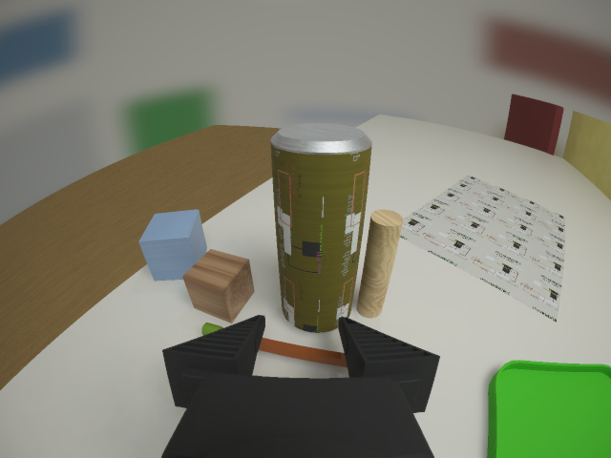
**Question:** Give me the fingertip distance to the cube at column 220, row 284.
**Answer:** Around 6.0 centimeters, I'd say.

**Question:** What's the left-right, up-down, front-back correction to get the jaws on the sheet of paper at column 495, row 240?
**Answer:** You'd move 23.3 centimeters right, 3.3 centimeters up and 11.6 centimeters forward.

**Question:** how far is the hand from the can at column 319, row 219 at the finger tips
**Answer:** Roughly 7.4 centimeters.

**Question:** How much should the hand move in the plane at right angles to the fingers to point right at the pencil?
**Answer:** Approximately 0.7 centimeters left and 1.7 centimeters down.

